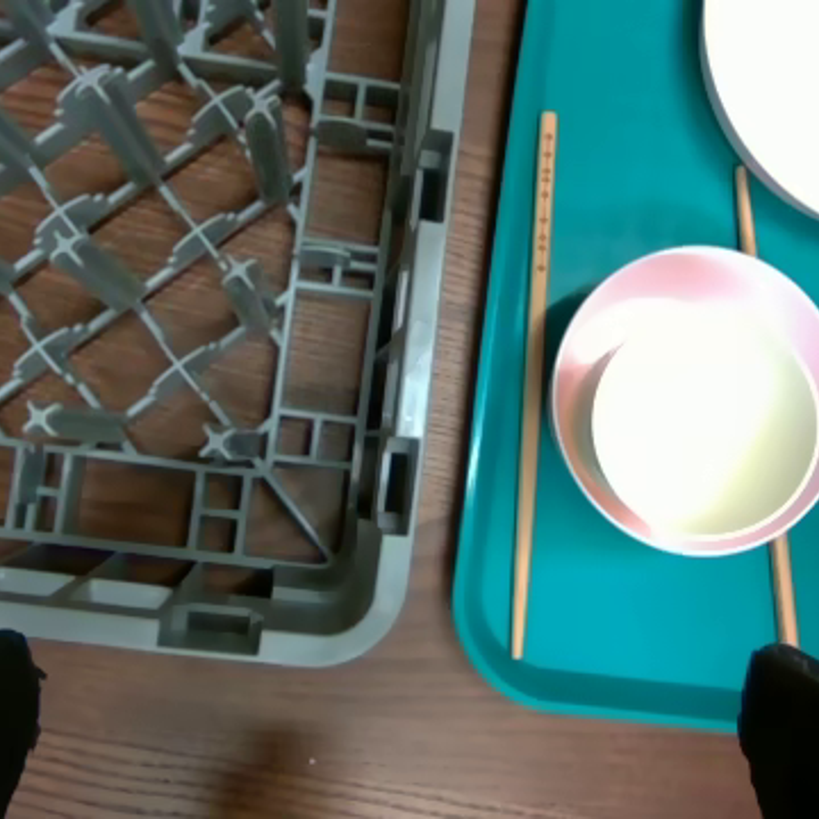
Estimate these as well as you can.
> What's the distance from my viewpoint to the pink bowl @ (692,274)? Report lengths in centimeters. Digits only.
28.8
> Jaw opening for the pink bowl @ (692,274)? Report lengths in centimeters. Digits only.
11.5
